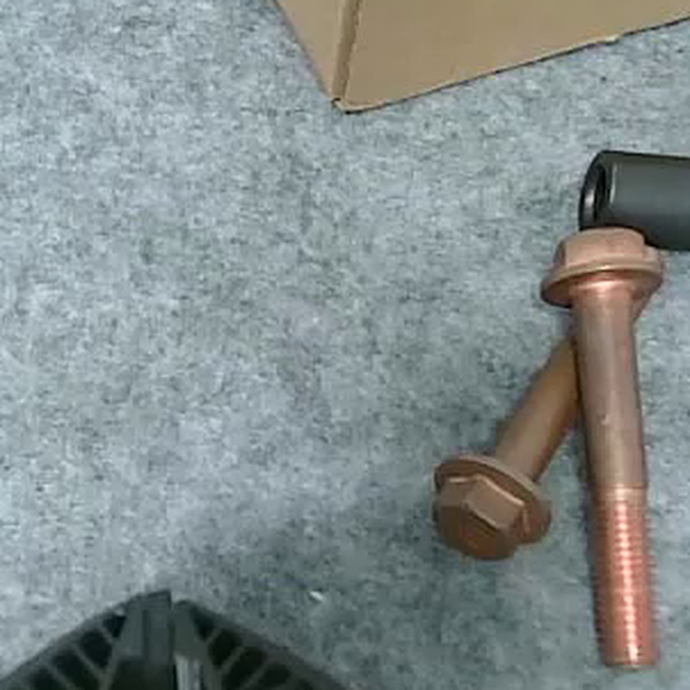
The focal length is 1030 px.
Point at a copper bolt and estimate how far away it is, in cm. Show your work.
Pixel: (602, 273)
Edge pixels: (597, 633), (602, 229)
Span in pixels = sqrt((602 - 597)**2 + (633 - 229)**2) = 404 px
Real span ~ 7.1 cm
Distance = focal length * real span / span in pixels = 1030 * 7.1 / 404 = 18.1 cm
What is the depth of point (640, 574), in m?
0.17
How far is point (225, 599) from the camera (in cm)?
17.6
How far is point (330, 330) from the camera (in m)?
0.20
